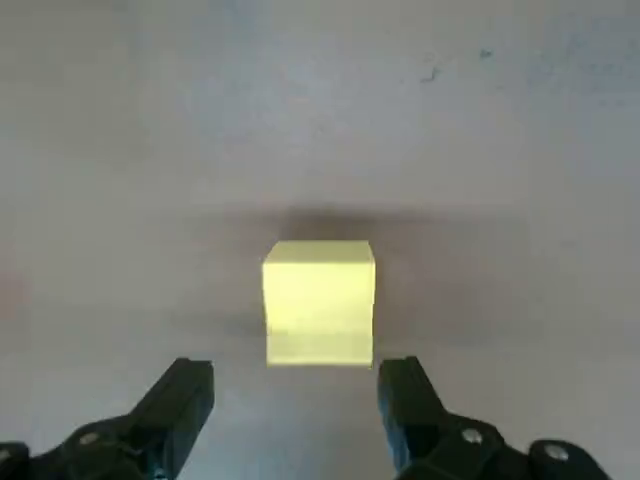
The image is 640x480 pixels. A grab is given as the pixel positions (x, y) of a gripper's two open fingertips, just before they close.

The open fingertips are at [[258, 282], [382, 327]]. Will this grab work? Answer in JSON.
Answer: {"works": true}

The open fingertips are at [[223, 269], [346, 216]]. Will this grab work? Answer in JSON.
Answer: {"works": false, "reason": "slips"}

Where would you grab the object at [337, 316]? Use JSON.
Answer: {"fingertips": [[256, 295], [385, 296]]}

